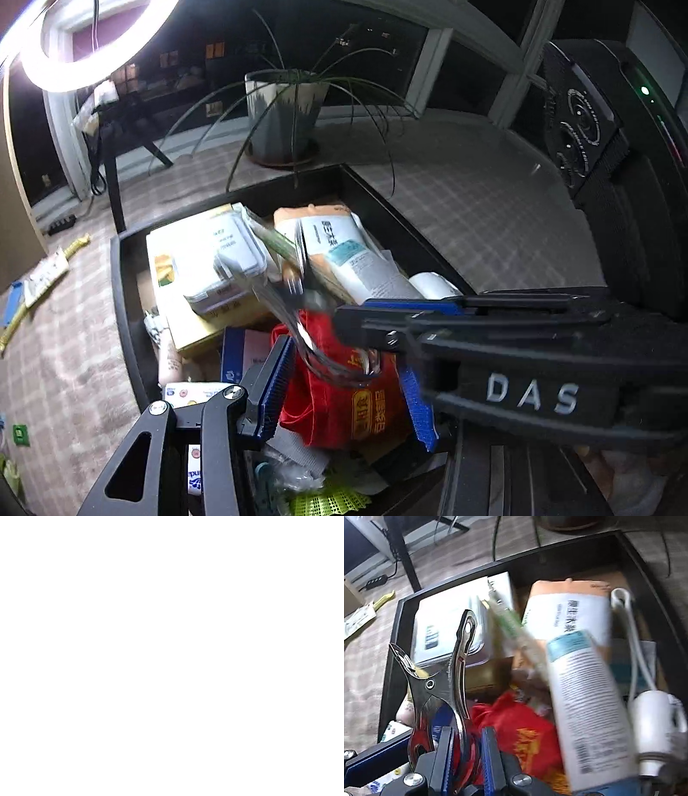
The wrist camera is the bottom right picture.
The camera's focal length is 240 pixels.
<question>distance from camera to the red bag located at (520, 732)? Answer in a sentence.</question>
<answer>The red bag located at (520, 732) lies at roughly 15 cm from the camera.</answer>
<question>Tell me which of pixel (519, 524) and the white tube located at (586, 698) is more distant from the lens. Answer in a sentence.</question>
<answer>Seen from the camera, of pixel (519, 524) and the white tube located at (586, 698) the further one is pixel (519, 524).</answer>
<question>So how far away from us is pixel (359, 733) in this picture? Answer in a sentence.</question>
<answer>From where the picture was taken, pixel (359, 733) is about 28 cm away.</answer>
<question>Tell me the distance between the camera and the black container located at (388, 698). Answer in a sentence.</question>
<answer>The image puts the black container located at (388, 698) at a depth of 24 cm.</answer>
<question>Can you tell how far pixel (549, 583) is from the camera? Answer in a sentence.</question>
<answer>From the viewpoint of this photo, pixel (549, 583) is 24 cm away.</answer>
<question>Which is farther from the spot the photo was taken from, pixel (547, 527) or pixel (523, 700)? Answer in a sentence.</question>
<answer>As for pixel (547, 527) and pixel (523, 700), the farther away is pixel (547, 527).</answer>
